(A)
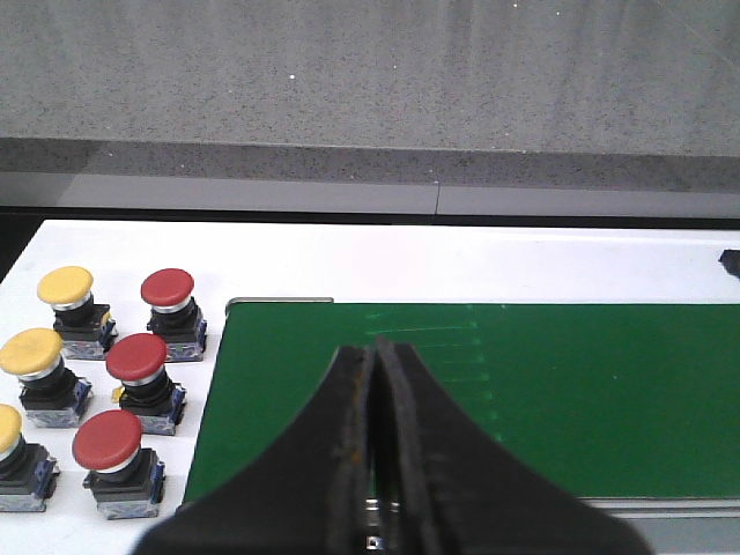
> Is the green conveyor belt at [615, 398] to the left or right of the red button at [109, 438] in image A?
Right.
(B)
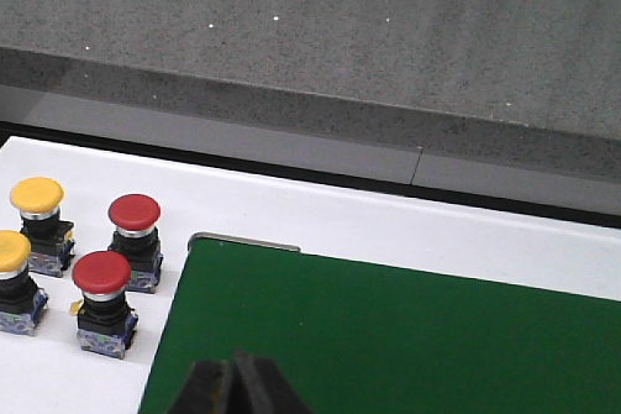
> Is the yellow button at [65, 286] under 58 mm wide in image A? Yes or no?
Yes.
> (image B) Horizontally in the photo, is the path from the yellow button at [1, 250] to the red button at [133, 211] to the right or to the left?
Right.
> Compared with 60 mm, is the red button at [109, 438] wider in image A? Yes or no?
No.
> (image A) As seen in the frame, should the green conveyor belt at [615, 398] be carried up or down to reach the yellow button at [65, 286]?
Up.
